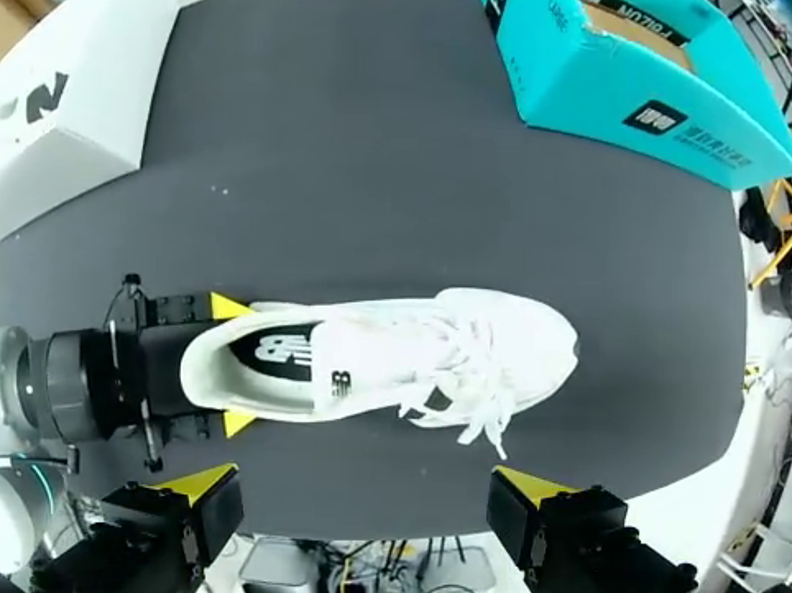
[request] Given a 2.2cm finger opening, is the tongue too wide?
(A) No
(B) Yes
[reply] (B)
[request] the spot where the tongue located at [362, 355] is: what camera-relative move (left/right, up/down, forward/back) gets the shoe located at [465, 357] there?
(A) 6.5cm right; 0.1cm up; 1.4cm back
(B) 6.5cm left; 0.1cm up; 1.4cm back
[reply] (B)
